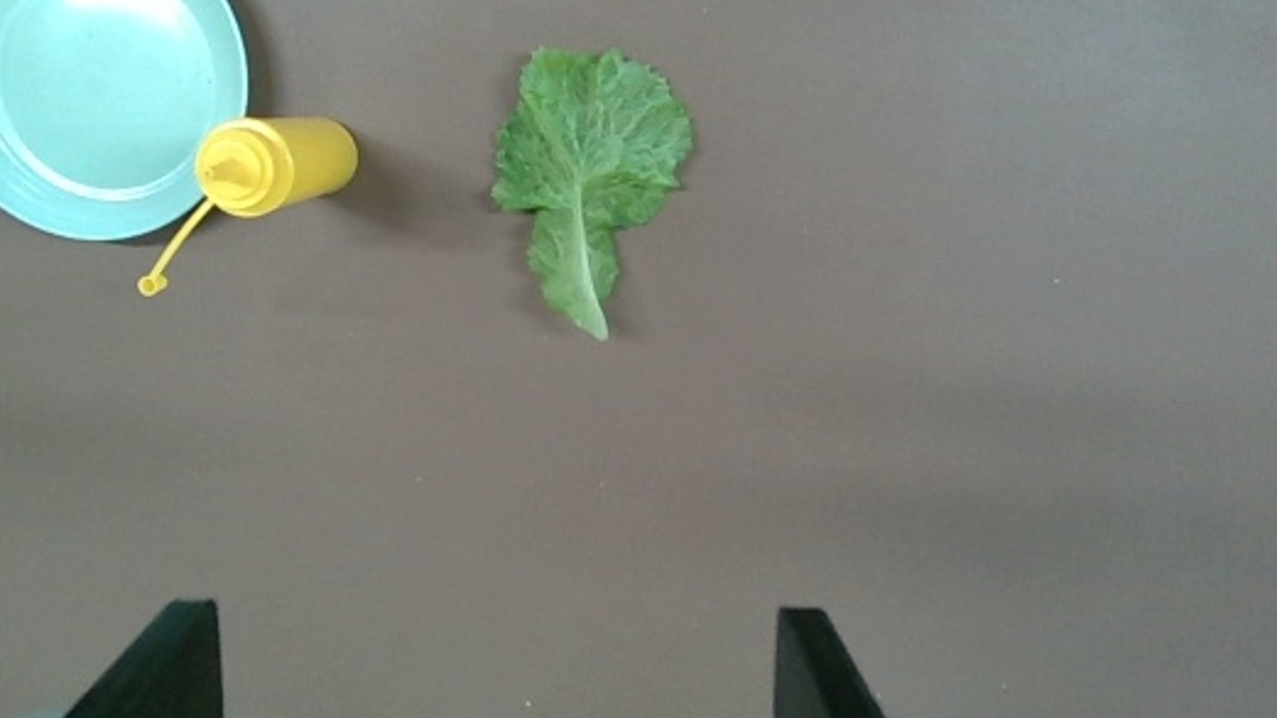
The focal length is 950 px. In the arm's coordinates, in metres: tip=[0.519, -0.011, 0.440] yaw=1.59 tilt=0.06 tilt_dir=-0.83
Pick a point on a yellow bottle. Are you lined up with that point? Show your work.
Yellow bottle: pixel (256, 167)
Spot straight below the gripper: (575, 276)
Error right in the image ≈ -0.146 m
Error up in the image ≈ 0.070 m
Image right, in the arm's axes = (cos(yaw), sin(yaw)) = (cos(1.59), sin(1.59)) = (-0.019, 1.000)
Image up, in the arm's axes = (-sin(yaw), cos(yaw)) = (-1.000, -0.019)
Move = error right * image right + error up * image up = -0.146 * (-0.019, 1.000) + 0.070 * (-1.000, -0.019) = (-0.067, -0.147) m
New position = tip + move = (0.519, -0.011) + (-0.067, -0.147) = (0.452, -0.158) m
Length of the move = sqrt((-0.067)^2 + (-0.147)^2) = 0.162 m
Lined up (within 0.02 m)? 0.162 >= 0.02, so no
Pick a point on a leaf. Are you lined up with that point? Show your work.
Leaf: pixel (599, 138)
Spot straight below the gripper: (575, 276)
Error right in the image ≈ 0.015 m
Error up in the image ≈ 0.082 m
Image right, in the arm's axes = (cos(yaw), sin(yaw)) = (cos(1.59), sin(1.59)) = (-0.019, 1.000)
Image up, in the arm's axes = (-sin(yaw), cos(yaw)) = (-1.000, -0.019)
Move = error right * image right + error up * image up = 0.015 * (-0.019, 1.000) + 0.082 * (-1.000, -0.019) = (-0.082, 0.013) m
New position = tip + move = (0.519, -0.011) + (-0.082, 0.013) = (0.437, 0.002) m
Length of the move = sqrt((-0.082)^2 + 0.013^2) = 0.083 m
Lined up (within 0.02 m)? 0.083 >= 0.02, so no
